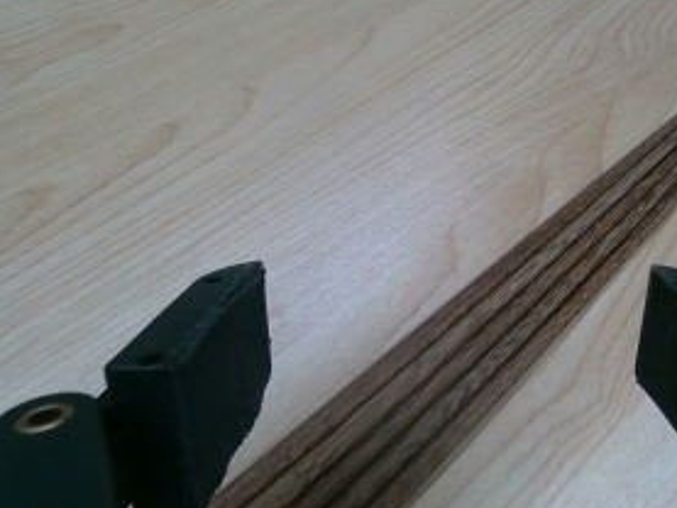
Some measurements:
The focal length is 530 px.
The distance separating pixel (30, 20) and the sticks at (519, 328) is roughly 220 mm.
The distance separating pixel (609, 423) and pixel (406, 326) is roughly 70 mm.
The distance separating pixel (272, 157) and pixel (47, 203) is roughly 74 mm.
